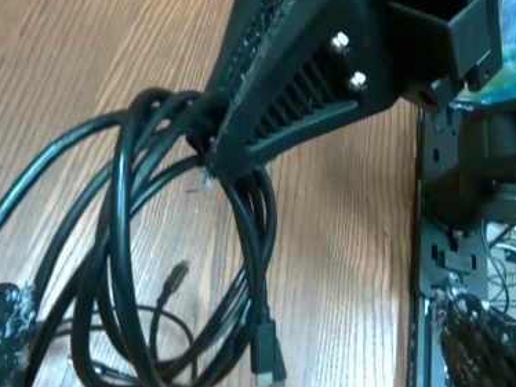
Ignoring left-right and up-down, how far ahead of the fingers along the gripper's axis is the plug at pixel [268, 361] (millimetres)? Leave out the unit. 60
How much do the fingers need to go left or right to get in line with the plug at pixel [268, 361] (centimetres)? 1.3 to the right
